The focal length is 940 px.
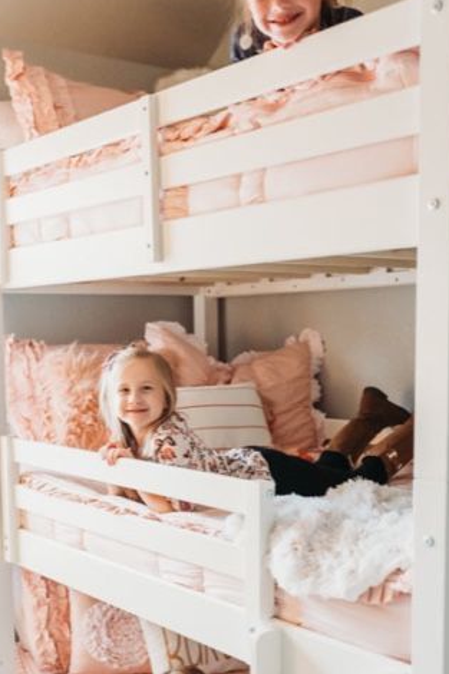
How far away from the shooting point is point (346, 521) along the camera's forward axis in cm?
164

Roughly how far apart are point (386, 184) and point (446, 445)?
40 cm

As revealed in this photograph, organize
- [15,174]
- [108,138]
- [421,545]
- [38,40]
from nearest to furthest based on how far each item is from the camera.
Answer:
[421,545] < [108,138] < [15,174] < [38,40]

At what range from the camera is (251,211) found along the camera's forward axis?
1.67m

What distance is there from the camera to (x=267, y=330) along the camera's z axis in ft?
10.7

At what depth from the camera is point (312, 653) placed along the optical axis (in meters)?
1.59

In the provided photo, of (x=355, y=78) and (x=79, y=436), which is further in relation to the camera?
(x=79, y=436)

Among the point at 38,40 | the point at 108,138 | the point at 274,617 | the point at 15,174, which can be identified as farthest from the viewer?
the point at 38,40

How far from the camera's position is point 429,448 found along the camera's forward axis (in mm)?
1359

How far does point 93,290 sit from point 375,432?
1073 millimetres

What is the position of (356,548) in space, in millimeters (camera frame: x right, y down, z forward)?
(220, 352, 1543)

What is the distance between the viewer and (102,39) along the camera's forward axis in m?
3.25

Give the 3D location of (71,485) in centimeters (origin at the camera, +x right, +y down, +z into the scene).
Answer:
(-40, 39, 242)

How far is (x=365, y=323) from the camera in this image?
2.89 m

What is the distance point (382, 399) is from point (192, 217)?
98cm

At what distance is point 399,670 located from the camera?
56.5 inches

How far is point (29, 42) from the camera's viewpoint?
3.14 m

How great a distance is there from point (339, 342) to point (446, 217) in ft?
5.42

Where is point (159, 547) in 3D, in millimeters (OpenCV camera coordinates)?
(-135, 439, 1928)

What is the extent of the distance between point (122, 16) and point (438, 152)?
208 centimetres

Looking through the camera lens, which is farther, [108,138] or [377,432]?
[377,432]

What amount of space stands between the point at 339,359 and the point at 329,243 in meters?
1.48

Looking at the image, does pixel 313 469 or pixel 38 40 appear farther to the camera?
pixel 38 40
